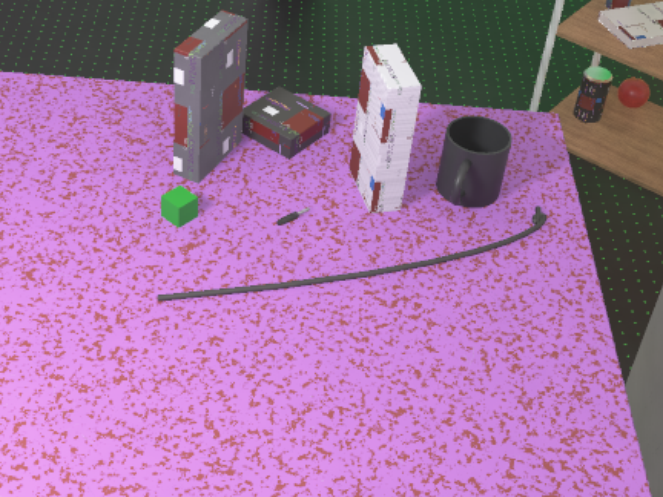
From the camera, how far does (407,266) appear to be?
4.094ft

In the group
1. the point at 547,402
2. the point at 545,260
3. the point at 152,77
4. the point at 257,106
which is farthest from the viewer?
the point at 152,77

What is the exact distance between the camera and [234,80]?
4.310 ft

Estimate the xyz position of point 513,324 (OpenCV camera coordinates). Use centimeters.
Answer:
(18.4, 7.7, 120.5)

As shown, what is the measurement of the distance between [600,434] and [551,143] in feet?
1.50

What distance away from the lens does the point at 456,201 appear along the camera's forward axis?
4.256 feet

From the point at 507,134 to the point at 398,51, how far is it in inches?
6.45

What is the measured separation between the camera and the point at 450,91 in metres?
2.89

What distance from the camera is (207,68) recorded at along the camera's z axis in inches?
48.90

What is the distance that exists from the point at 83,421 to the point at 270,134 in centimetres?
45.5

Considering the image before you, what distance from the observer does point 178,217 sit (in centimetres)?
125.9

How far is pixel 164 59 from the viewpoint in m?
2.88

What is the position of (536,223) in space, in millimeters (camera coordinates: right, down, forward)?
(227, -28, 1325)

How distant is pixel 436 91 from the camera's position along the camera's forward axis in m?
2.88

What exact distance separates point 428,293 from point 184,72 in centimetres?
34.5

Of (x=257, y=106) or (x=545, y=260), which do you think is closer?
(x=545, y=260)

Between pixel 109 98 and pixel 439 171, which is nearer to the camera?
pixel 439 171
